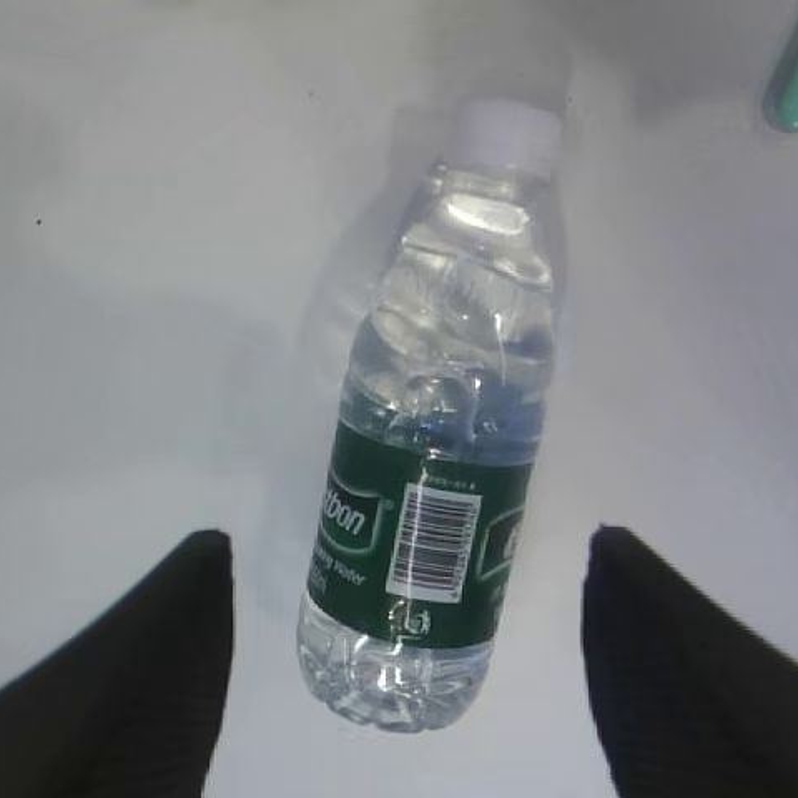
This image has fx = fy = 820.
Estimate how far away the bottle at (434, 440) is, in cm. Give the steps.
Actual span ≈ 17.7 cm
Opposite edges: (373, 723), (509, 101)
Span in pixels = sqrt((509 - 373)^2 + (723 - 101)^2) = 637 px
Depth = focal length * actual span / span in pixels = 820 * 17.7 / 637 = 22.8 cm
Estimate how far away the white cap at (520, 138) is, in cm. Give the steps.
Actual span ≈ 2.9 cm
Opposite edges: (453, 128), (560, 144)
Span in pixels = sqrt((560 - 453)^2 + (144 - 128)^2) = 108 px
Depth = focal length * actual span / span in pixels = 820 * 2.9 / 108 = 22.0 cm
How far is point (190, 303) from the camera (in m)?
0.286
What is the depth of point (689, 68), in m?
0.247
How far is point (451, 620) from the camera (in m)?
0.226
